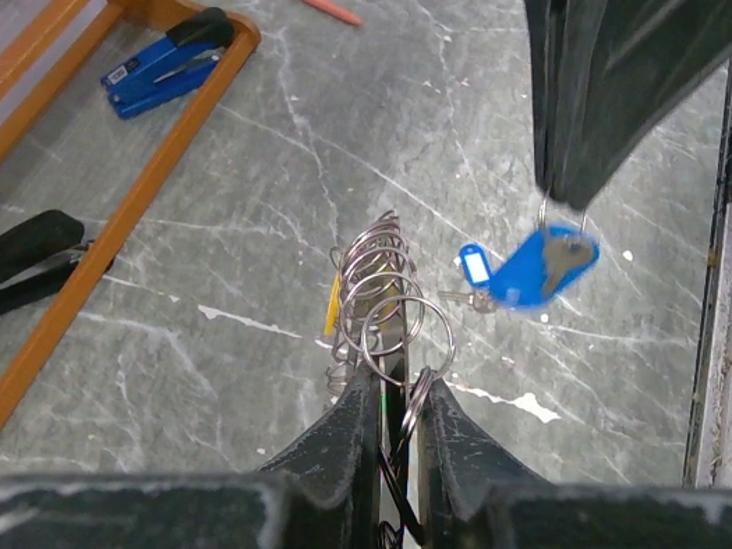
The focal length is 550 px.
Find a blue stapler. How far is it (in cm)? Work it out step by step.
Position in the image: (170, 66)
Opposite edges: (110, 102), (233, 28)
Size in pixels = sqrt((233 - 110)^2 + (102 - 28)^2) = 144 px
Actual size ≈ 15.1 cm
Depth = focal length * actual size / size in pixels = 550 * 15.1 / 144 = 57.7 cm
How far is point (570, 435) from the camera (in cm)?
44.0
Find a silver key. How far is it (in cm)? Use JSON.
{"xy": [469, 298], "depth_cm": 49.1}
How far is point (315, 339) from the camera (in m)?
0.475
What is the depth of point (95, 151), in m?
0.564
